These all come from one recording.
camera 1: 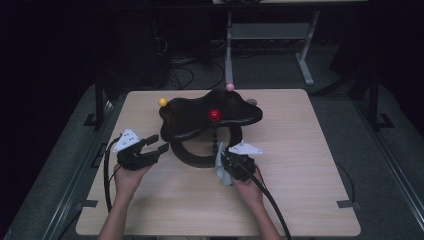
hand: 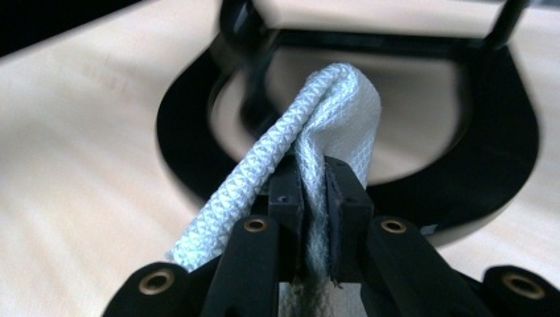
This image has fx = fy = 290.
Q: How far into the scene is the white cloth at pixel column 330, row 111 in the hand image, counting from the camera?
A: 11.0 cm
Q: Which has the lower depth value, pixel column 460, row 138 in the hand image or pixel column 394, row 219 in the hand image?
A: pixel column 394, row 219 in the hand image
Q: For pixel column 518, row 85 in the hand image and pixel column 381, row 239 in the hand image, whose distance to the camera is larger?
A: pixel column 518, row 85 in the hand image
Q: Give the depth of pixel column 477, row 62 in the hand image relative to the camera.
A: 23.3 cm
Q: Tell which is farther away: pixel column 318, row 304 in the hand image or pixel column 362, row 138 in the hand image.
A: pixel column 362, row 138 in the hand image
